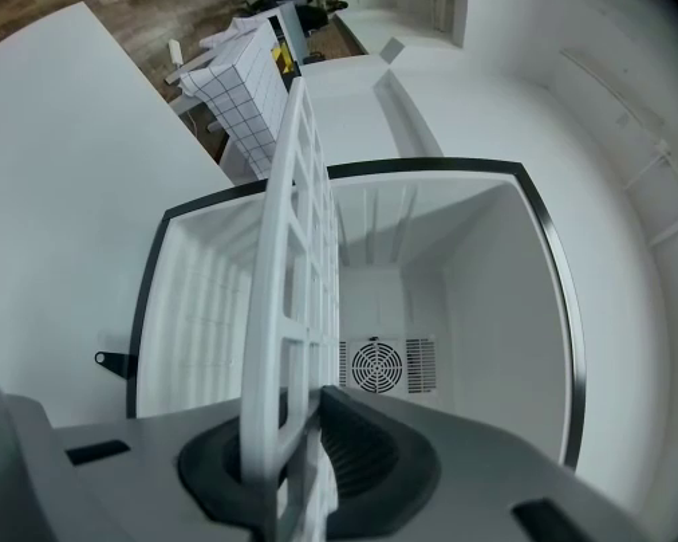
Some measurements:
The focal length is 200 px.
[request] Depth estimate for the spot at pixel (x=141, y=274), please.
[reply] approx. 22.3 centimetres
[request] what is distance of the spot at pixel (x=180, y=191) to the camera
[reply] approx. 33.8 centimetres
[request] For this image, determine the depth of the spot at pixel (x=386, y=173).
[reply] approx. 18.3 centimetres
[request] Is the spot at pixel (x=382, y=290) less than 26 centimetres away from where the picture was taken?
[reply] nope
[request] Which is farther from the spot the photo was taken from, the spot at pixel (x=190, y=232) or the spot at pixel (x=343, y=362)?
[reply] the spot at pixel (x=343, y=362)
